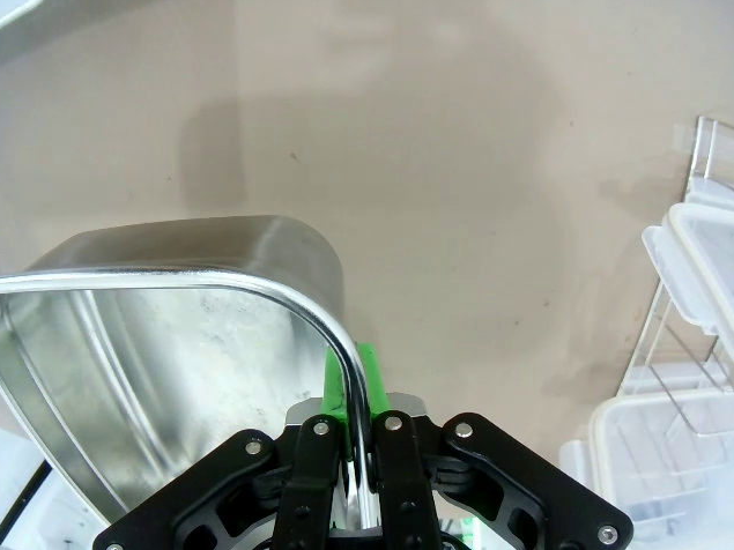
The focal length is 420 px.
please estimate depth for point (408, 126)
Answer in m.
0.220 m
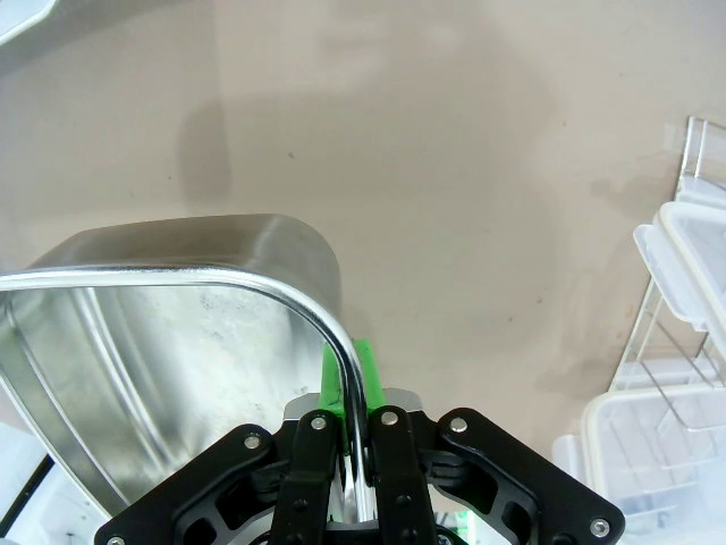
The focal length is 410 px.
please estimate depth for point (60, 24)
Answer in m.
0.192 m
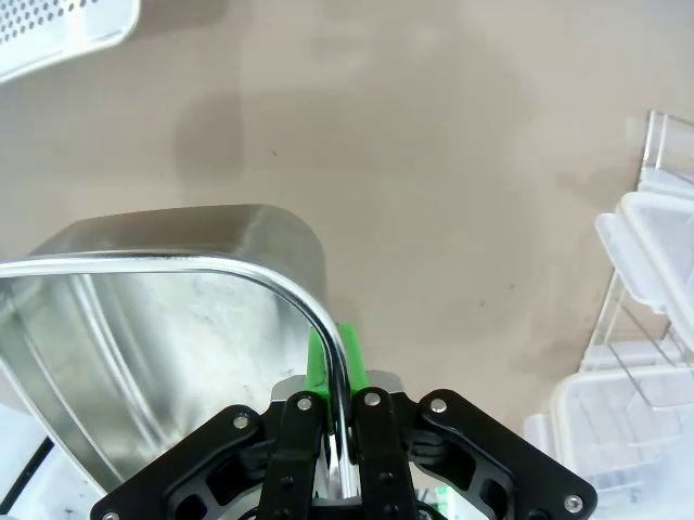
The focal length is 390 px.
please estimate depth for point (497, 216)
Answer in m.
0.244 m
